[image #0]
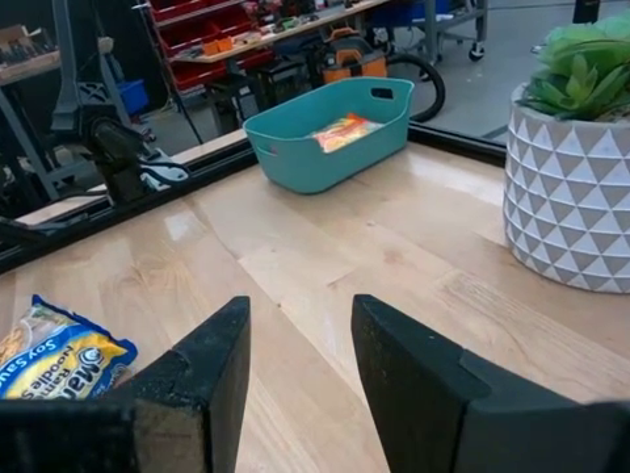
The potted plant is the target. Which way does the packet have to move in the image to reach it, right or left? right
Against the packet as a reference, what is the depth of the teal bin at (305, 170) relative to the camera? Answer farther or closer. farther
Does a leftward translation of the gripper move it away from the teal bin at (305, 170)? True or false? True
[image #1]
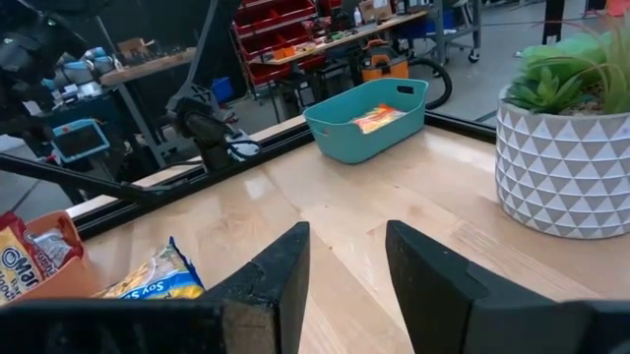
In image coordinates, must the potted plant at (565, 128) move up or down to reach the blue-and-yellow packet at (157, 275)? down
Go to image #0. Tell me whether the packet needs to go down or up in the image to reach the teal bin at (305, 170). up
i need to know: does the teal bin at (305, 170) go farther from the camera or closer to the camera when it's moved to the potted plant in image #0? closer
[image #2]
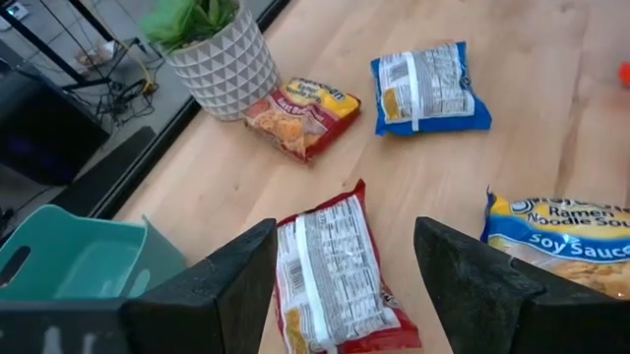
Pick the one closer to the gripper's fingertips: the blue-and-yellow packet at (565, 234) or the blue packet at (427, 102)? blue-and-yellow packet
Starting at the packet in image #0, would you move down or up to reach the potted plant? up
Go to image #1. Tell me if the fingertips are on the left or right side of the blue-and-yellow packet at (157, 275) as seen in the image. right
